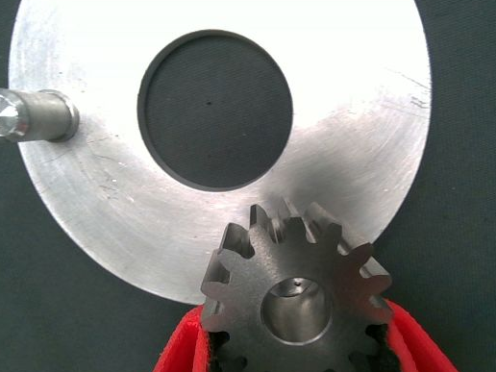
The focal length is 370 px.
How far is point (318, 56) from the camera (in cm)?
11.4
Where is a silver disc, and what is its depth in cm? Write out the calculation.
Location: (347, 45)
Edge pixels: (19, 144), (423, 144)
Size in the image = 423 - 19 = 404 px
True size ≈ 13.4 cm
Distance from the camera = focal length × true size / size in the image = 370 × 13.4 / 404 = 12.3 cm
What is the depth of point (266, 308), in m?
0.09
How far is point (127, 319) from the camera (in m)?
0.15
